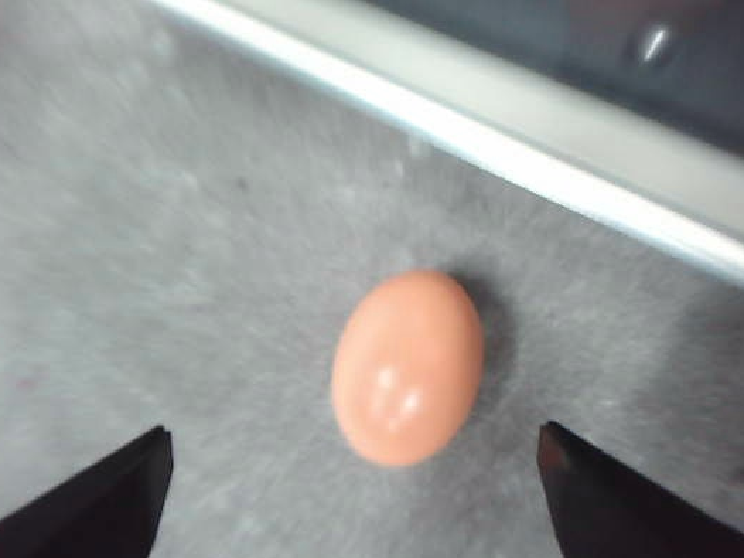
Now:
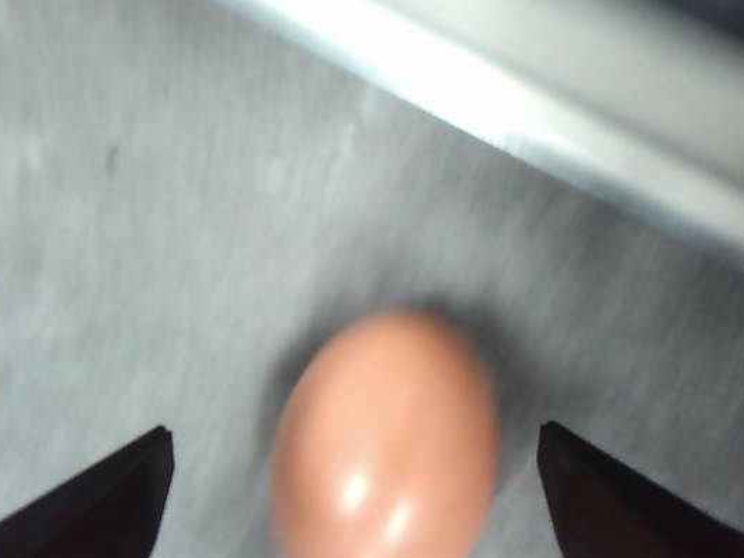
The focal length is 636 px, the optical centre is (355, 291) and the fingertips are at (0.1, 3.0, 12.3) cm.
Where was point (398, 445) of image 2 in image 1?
[414, 353]
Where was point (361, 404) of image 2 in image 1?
[391, 327]
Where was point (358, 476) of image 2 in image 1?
[388, 372]
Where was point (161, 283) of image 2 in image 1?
[269, 266]
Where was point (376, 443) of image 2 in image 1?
[400, 352]
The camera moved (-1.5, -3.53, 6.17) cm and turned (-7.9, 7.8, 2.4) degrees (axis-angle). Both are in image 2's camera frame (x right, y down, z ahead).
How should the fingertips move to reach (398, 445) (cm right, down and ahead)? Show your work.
In image 1: (414, 353)
Lens distortion: small
With the camera's turn undone = (414, 353) rotated by (7.9, -7.8, -2.4) degrees = (328, 264)
Parallax in y = 264 - 445 = -181 px
Pixels from centre = 264 - 291 = -27 px
Depth = (focal length * move down - pixels from centre * move ahead) / parallax = (636 * (-3.53) - (-27) * 6.17) / (-181) = (-2245.08 - (-166.59)) / (-181) = -2078.49 / (-181) = 11.5 cm
Right of the camera = (x - centre x) * depth / focal length = (398 - 355) * 11.5 / 636 = 0.8 cm
Down from the camera = (y - centre y) * depth / focal length = (445 - 291) * 11.5 / 636 = 2.8 cm
Offset = (right, down, depth) - fingertips = (0.8, 2.8, 11.5) - (0.1, 3.0, 12.3) = (0.7, -0.2, -0.8) cm
Between the fingers? yes
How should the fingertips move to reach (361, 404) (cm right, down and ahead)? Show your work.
In image 1: (391, 327)
Lens distortion: small
With the camera's turn undone = (391, 327) rotated by (7.9, -7.8, -2.4) degrees = (304, 239)
Parallax in y = 239 - 404 = -165 px
Pixels from centre = 239 - 291 = -52 px
Depth = (focal length * move down - pixels from centre * move ahead) / parallax = (636 * (-3.53) - (-52) * 6.17) / (-165) = (-2245.08 - (-320.84)) / (-165) = -1924.24 / (-165) = 11.7 cm
Right of the camera = (x - centre x) * depth / focal length = (361 - 355) * 11.7 / 636 = 0.1 cm
Down from the camera = (y - centre y) * depth / focal length = (404 - 291) * 11.7 / 636 = 2.1 cm
Offset = (right, down, depth) - fingertips = (0.1, 2.1, 11.7) - (0.1, 3.0, 12.3) = (0.0, -0.9, -0.6) cm
Between the fingers? maybe
